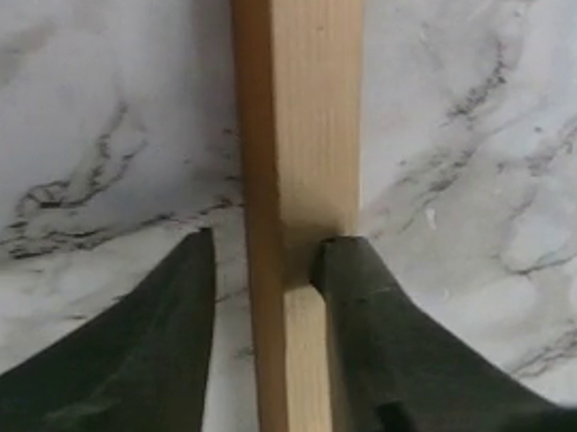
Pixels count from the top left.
- the spot at <360, 260> depth (from camera) (cm): 13
- the spot at <250, 179> depth (cm): 16
- camera-to-spot at <194, 271> distance (cm): 12
